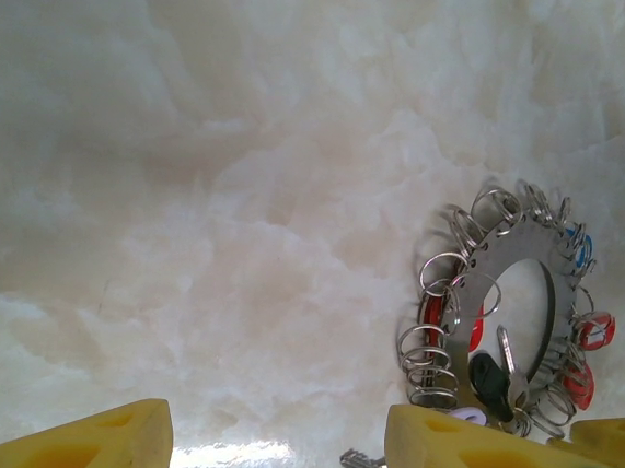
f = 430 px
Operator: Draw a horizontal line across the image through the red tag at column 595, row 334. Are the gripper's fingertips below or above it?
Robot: Below.
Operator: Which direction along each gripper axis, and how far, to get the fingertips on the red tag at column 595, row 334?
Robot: 22.3 centimetres right; 10.3 centimetres down; 18.1 centimetres forward.
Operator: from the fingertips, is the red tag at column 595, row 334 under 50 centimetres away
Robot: Yes.
